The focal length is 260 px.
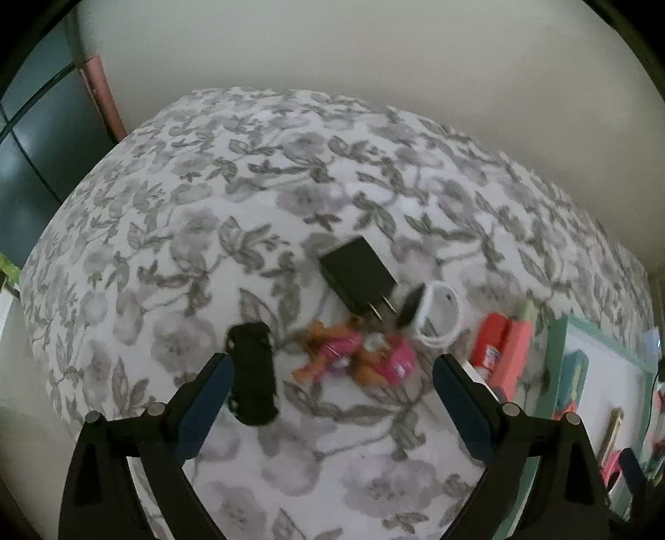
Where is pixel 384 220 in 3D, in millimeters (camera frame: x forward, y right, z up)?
(246, 53, 65)

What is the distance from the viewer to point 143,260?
0.230 metres

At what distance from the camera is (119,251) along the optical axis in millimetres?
237

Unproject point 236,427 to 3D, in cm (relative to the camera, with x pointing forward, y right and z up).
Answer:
(16.3, -7.2, -10.7)

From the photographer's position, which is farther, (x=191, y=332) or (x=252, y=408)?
(x=191, y=332)

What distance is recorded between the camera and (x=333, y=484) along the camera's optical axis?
0.475 ft

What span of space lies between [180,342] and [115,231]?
0.217m

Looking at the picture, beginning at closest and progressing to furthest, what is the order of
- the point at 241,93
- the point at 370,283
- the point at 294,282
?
the point at 370,283
the point at 294,282
the point at 241,93

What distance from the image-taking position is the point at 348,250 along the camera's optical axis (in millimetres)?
197

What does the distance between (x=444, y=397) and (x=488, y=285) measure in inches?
6.49

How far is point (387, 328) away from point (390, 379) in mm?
51

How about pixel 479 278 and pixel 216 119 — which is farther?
pixel 216 119

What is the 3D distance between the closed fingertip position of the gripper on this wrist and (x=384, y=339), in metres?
0.046

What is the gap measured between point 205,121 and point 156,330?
39.8 centimetres

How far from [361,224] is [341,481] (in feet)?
0.740

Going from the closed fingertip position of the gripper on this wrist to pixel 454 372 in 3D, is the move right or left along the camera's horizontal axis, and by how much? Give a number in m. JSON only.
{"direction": "right", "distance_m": 0.050}

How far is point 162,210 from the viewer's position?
0.262 metres

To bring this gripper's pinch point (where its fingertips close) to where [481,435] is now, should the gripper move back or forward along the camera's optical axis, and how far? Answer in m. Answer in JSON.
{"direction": "back", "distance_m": 0.068}

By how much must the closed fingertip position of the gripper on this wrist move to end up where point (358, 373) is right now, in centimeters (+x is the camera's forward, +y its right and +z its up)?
(2.7, 1.8, -2.2)

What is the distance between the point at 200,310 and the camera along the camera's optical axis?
205 mm

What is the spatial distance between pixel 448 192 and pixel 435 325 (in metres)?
0.167

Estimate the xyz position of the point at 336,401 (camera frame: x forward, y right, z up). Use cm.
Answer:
(17.4, 0.3, -8.5)

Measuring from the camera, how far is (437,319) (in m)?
0.200

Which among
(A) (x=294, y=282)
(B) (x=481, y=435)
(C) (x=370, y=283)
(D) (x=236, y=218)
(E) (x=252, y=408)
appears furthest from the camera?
(D) (x=236, y=218)

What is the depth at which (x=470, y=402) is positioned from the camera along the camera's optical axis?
0.242ft

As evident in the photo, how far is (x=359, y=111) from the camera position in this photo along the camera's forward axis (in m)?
0.355

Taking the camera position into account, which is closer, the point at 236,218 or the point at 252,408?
the point at 252,408
